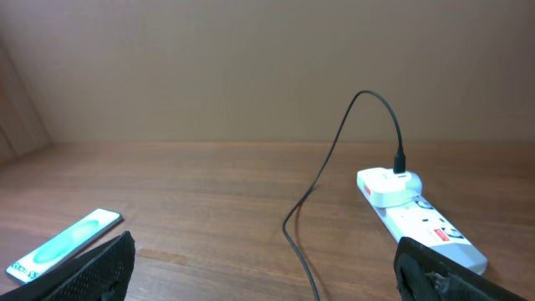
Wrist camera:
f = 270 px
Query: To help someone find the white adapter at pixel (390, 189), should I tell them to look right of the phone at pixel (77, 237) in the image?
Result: yes
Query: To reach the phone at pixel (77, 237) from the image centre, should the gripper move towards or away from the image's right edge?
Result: away from
